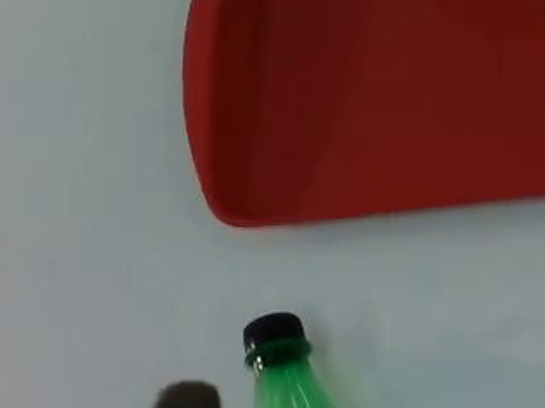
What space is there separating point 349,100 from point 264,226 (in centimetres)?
8.4

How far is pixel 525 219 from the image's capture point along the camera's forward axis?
498 mm

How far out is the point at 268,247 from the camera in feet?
1.827

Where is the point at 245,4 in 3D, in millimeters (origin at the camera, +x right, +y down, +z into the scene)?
(-16, -119, 620)

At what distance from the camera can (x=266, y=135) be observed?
58.5cm

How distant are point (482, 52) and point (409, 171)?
2.94 inches

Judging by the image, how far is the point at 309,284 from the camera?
53.5cm

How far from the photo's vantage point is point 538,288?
0.480m

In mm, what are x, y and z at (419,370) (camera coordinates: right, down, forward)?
(68, 77, 489)

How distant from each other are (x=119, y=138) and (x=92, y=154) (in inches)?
0.81

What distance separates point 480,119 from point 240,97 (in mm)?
140

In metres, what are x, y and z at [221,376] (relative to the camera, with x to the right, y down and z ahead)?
(-0.026, 0.087, 0.536)

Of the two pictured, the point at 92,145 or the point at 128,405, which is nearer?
the point at 128,405

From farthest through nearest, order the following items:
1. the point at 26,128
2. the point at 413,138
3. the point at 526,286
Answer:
the point at 26,128, the point at 413,138, the point at 526,286

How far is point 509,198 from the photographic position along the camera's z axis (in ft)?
1.631

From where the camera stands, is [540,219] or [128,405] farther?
[128,405]

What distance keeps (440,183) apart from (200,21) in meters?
0.180

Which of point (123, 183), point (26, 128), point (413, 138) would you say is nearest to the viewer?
point (413, 138)

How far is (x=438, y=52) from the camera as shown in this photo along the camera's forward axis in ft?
1.830

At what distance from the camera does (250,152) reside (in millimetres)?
581

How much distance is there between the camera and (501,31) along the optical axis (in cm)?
54.5

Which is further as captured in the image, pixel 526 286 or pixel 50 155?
pixel 50 155

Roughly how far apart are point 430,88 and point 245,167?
109 millimetres
